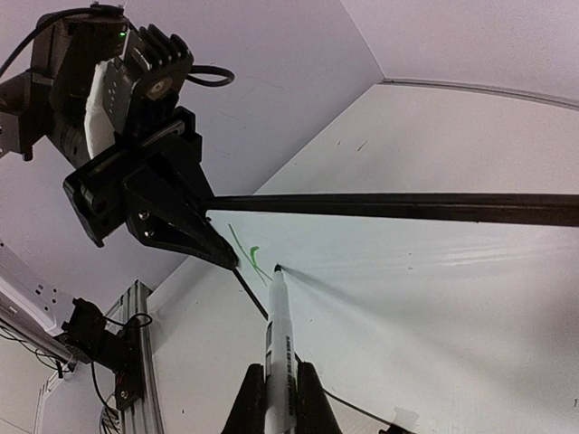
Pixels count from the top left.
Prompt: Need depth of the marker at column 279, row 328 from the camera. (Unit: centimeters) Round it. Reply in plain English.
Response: From where the picture was taken, the marker at column 279, row 328 is about 11cm away.

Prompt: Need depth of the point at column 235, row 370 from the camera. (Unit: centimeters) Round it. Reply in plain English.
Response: From where the picture was taken, the point at column 235, row 370 is about 36cm away.

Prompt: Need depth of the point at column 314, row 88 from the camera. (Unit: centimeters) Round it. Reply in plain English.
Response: From where the picture was taken, the point at column 314, row 88 is about 63cm away.

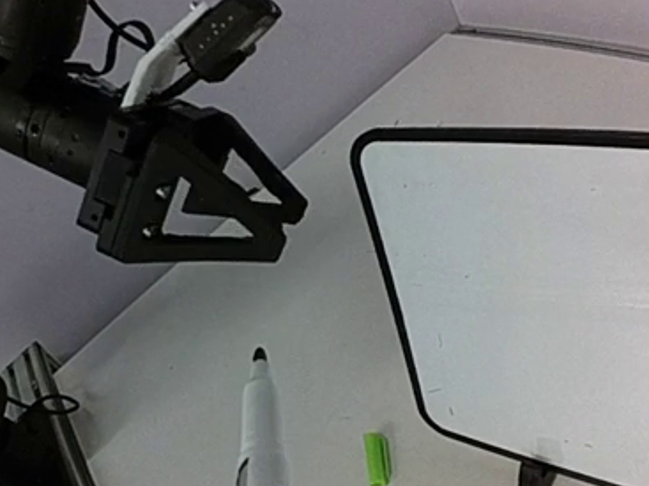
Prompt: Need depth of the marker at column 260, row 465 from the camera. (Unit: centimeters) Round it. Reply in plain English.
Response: From where the picture was taken, the marker at column 260, row 465 is about 11cm away.

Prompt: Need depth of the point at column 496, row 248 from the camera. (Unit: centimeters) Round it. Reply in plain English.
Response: From where the picture was taken, the point at column 496, row 248 is about 28cm away.

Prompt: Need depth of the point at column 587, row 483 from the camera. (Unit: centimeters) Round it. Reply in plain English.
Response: From where the picture was taken, the point at column 587, row 483 is about 33cm away.

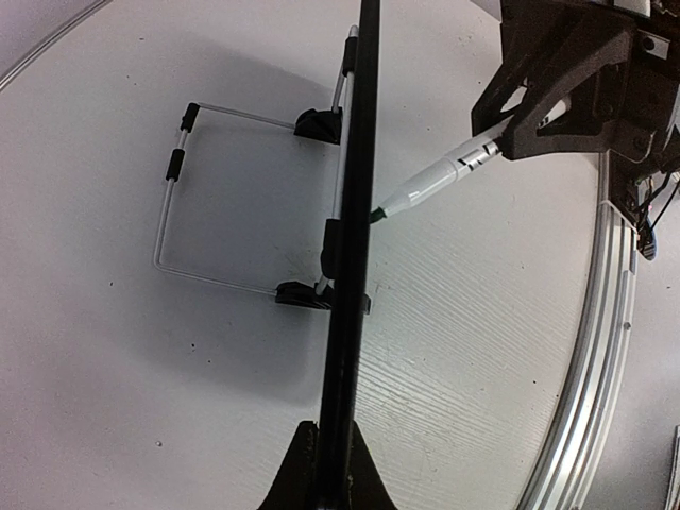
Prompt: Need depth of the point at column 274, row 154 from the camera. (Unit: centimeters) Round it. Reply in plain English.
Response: From where the picture was taken, the point at column 274, row 154 is about 32cm away.

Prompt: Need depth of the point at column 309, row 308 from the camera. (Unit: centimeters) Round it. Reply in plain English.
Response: From where the picture was taken, the point at column 309, row 308 is about 28cm away.

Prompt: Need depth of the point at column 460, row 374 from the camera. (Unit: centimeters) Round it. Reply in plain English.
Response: From where the picture was taken, the point at column 460, row 374 is about 30cm away.

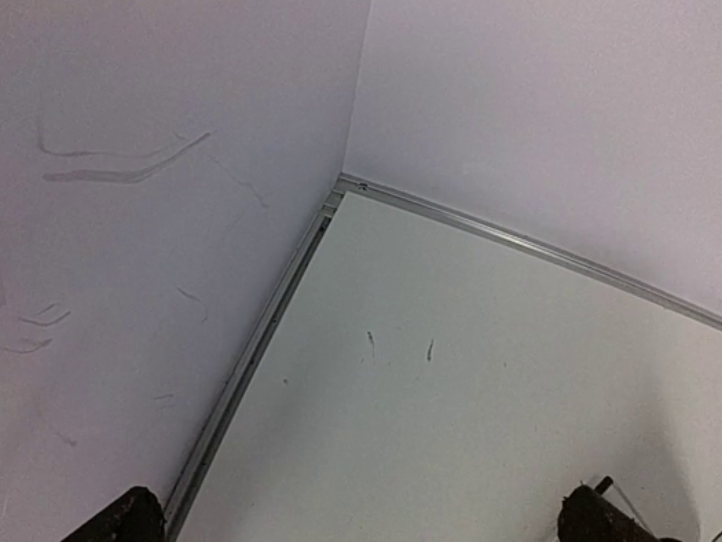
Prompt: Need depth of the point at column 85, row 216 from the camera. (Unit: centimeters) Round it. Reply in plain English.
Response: From where the picture was taken, the point at column 85, row 216 is about 17cm away.

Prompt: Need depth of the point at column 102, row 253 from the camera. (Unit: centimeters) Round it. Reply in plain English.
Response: From where the picture was taken, the point at column 102, row 253 is about 19cm away.

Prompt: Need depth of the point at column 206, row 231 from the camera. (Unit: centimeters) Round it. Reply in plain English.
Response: From where the picture was taken, the point at column 206, row 231 is about 29cm away.

